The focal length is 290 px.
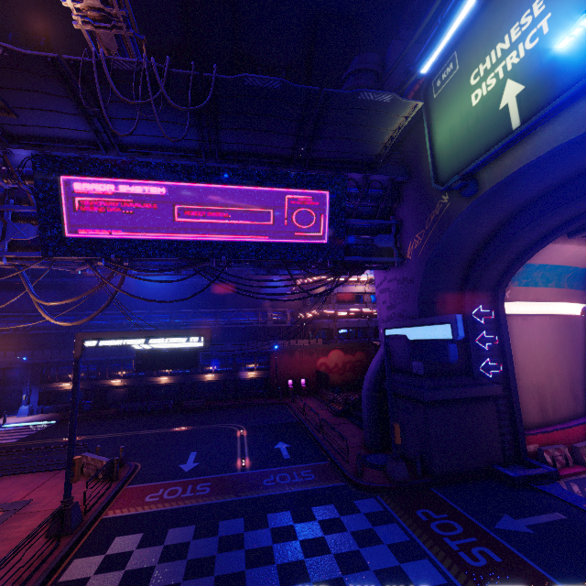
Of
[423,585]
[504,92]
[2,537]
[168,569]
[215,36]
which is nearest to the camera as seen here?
[423,585]

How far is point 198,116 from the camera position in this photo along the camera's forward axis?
37.8ft

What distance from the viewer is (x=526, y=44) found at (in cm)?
890

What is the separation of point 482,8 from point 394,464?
18.5m

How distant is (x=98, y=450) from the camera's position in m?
16.7

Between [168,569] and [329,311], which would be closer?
[168,569]

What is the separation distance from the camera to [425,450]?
14250 millimetres

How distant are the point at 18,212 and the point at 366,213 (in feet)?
55.5

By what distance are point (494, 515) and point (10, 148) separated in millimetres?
24382

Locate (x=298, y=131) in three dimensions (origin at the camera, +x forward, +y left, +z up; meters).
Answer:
(12.94, -0.22, 7.14)

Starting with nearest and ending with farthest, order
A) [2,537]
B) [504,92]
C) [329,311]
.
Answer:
[504,92]
[2,537]
[329,311]

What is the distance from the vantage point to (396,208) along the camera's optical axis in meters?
17.3

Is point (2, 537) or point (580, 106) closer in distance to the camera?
point (580, 106)

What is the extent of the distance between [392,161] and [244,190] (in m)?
8.35

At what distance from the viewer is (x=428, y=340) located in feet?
37.1

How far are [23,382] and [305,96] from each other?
131ft

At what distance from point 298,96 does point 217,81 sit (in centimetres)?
298

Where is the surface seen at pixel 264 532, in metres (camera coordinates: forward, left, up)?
(10.57, 1.04, -8.64)

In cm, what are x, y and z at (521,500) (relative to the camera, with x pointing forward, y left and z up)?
(1191, -929, -843)

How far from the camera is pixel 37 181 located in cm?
1260

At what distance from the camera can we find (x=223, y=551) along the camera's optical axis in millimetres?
9672

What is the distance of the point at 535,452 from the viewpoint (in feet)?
50.4
